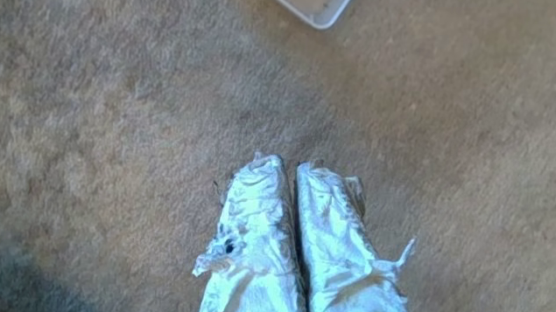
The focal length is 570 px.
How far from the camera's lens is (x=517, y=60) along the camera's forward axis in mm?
528

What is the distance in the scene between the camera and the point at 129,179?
0.519 metres

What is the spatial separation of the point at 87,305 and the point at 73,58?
0.771 feet

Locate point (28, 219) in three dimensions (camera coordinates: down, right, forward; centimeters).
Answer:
(6.1, -23.7, 51.8)

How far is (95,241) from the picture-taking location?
1.717ft

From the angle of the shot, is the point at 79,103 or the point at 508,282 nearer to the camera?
the point at 79,103

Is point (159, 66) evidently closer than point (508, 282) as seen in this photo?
Yes

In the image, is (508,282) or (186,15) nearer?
(186,15)

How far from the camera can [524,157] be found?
0.537 meters

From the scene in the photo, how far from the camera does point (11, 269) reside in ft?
1.713

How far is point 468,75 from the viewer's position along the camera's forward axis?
526mm

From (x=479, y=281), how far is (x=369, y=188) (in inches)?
5.64

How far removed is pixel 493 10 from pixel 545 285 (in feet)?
0.866

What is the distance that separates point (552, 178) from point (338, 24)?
0.246 m

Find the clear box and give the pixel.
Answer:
(322, 3)

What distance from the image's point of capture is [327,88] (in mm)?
521

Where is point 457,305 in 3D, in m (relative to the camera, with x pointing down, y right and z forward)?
(0.147, 0.174, 0.550)

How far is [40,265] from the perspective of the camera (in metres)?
0.523
